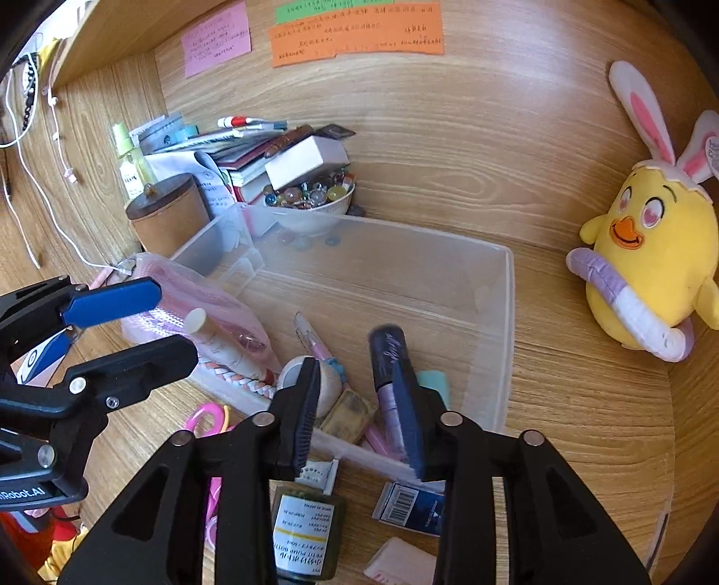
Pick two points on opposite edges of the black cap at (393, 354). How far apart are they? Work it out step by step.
Physical size ≈ 2.4 cm
Opposite edges: (370, 358), (407, 353)
Size in pixels = sqrt((407 - 370)^2 + (358 - 353)^2) = 37 px
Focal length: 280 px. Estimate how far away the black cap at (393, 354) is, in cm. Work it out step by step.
Depth = focal length * physical size / size in pixels = 280 * 2.4 / 37 = 18.2 cm
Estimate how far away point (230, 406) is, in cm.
18.4
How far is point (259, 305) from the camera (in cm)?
26.0
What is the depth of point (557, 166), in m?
0.217
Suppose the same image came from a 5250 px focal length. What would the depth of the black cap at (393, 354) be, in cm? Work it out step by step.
Depth = focal length * physical size / size in pixels = 5250 * 2.4 / 37 = 340.5 cm
